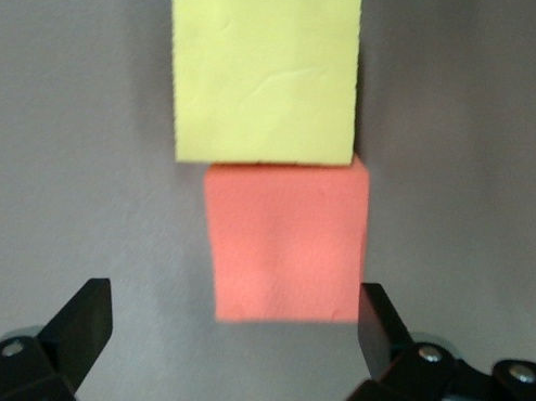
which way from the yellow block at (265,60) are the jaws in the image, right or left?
Left
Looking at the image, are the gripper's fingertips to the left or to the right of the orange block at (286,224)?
Left
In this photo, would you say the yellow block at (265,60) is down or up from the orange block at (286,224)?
Up
